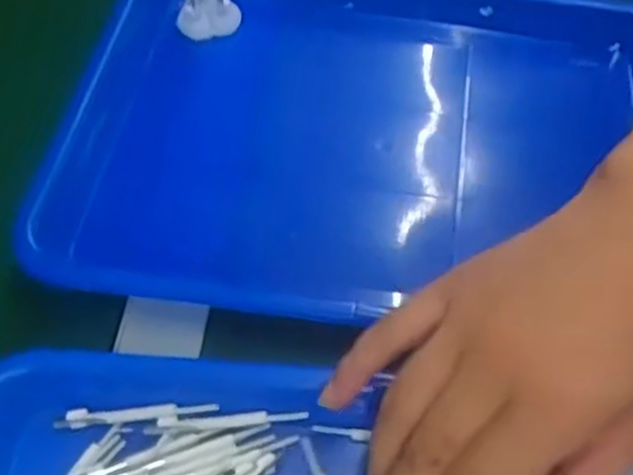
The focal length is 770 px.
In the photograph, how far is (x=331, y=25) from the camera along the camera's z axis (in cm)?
48.6

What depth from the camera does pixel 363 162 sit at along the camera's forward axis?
17.32 inches

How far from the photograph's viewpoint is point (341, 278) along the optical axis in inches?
15.17

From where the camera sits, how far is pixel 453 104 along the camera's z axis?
0.444m

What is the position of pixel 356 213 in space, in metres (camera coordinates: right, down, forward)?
(0.022, -0.013, 0.420)

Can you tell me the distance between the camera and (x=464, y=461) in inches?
10.77

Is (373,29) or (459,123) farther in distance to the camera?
(373,29)

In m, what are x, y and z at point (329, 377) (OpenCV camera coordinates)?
(0.006, 0.060, 0.336)

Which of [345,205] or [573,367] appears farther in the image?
[345,205]

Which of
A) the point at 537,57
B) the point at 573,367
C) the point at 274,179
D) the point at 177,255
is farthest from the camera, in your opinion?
the point at 537,57

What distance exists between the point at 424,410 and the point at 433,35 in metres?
0.278

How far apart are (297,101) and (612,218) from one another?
225 mm

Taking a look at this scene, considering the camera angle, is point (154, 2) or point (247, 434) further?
point (154, 2)

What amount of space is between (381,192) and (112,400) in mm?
177

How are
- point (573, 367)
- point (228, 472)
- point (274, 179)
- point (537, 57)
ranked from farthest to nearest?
point (537, 57) > point (274, 179) > point (228, 472) > point (573, 367)

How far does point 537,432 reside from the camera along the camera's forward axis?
0.267m

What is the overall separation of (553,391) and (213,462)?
0.146m

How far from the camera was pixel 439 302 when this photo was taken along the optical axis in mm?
308

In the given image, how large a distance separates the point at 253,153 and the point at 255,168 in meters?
0.010

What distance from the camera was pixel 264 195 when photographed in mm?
429

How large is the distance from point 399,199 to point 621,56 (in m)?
0.180

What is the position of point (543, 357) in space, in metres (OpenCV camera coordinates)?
(0.080, 0.042, 0.271)

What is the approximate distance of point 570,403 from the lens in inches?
10.40
